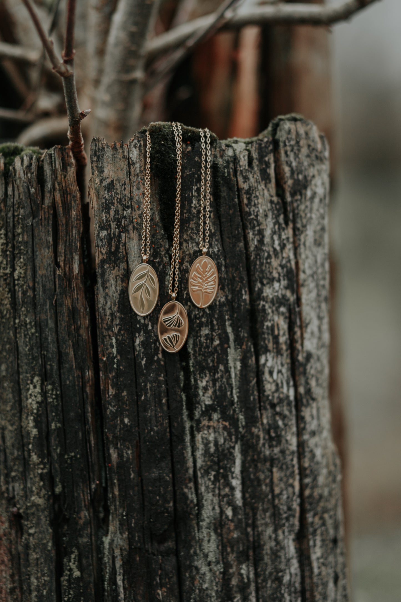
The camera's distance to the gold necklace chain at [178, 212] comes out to 22.3 cm.
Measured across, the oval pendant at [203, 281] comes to 1.3 cm.
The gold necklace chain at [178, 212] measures 0.2 cm across.
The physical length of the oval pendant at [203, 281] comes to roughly 2.3 cm.
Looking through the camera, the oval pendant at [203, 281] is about 22.4 cm away.
